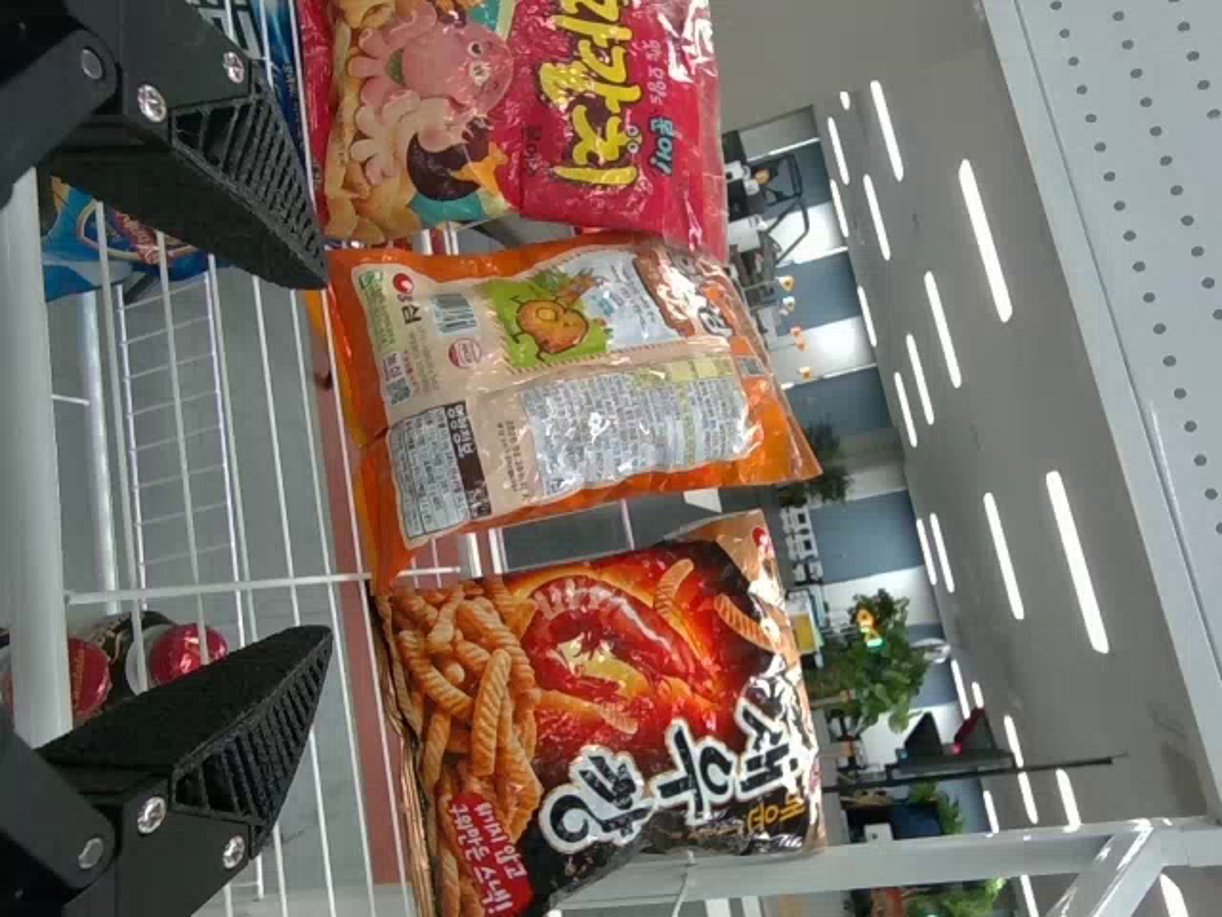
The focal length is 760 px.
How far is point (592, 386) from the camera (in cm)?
35.3
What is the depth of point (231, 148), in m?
0.123
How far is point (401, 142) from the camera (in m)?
0.370
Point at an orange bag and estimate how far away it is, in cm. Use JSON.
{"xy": [575, 373], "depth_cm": 35.2}
